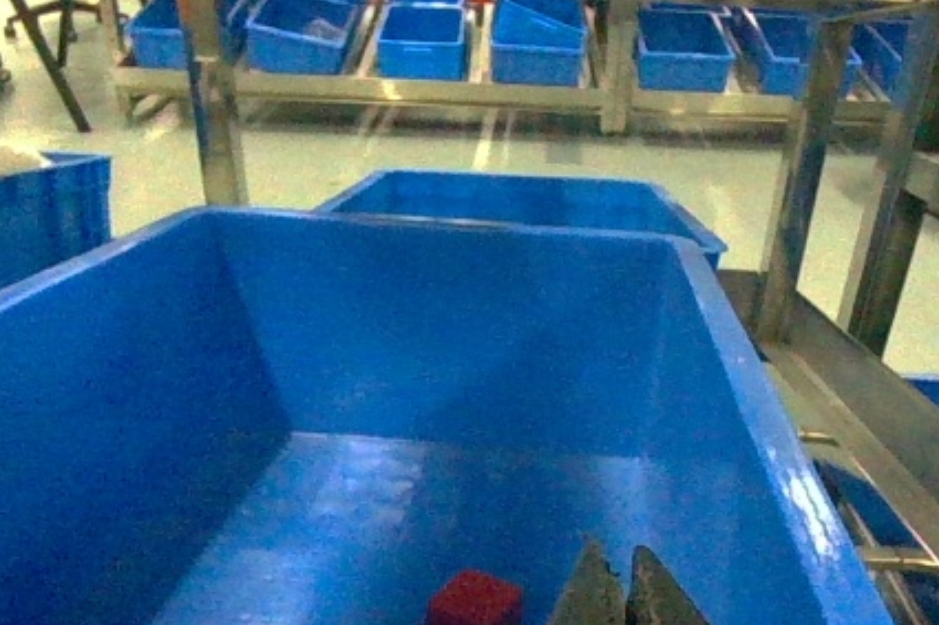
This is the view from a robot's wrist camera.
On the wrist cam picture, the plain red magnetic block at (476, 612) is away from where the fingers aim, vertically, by 24.3 cm down.
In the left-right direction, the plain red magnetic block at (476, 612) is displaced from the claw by 4.3 cm to the left.
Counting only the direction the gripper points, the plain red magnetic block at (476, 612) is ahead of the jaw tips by 23.2 cm.
